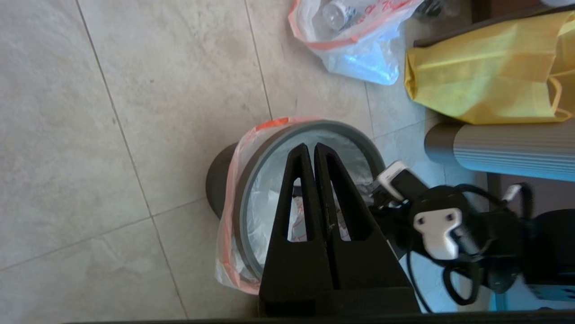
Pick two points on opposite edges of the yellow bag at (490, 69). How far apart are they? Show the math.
Real size ≈ 24.5 cm
Endpoints: (489, 26), (492, 123)
Apparent size = √((492 − 489)² + (123 − 26)²) = 97 px
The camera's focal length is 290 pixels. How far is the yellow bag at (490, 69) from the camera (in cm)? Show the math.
Depth = focal length × real size ÷ apparent size = 290 × 24.5 ÷ 97 = 73.2 cm
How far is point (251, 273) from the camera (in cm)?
35.9
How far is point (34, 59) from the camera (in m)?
0.480
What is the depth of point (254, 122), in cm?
66.4
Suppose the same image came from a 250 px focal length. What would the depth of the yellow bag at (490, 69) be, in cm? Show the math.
Depth = focal length × real size ÷ apparent size = 250 × 24.5 ÷ 97 = 63.1 cm
